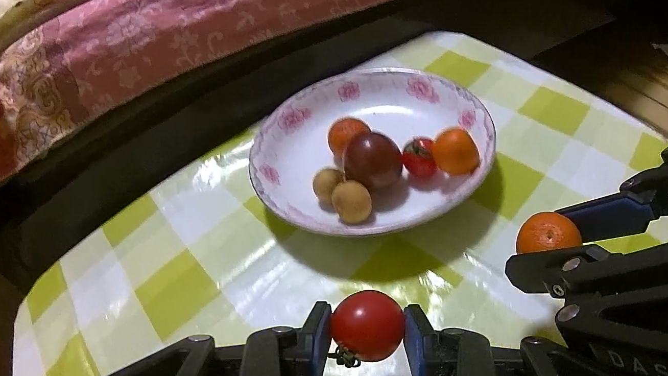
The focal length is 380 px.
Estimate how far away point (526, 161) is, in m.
0.270
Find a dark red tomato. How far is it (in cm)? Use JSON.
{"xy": [368, 321], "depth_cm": 13.5}
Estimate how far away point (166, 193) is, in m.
0.296
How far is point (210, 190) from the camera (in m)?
0.295
